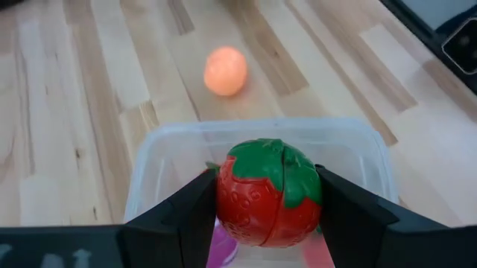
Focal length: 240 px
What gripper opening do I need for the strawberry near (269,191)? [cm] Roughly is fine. 4 centimetres
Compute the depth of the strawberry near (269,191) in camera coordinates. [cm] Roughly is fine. 8 centimetres
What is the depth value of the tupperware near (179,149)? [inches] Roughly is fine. 8 inches
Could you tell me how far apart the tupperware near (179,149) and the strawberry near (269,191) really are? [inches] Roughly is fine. 5 inches
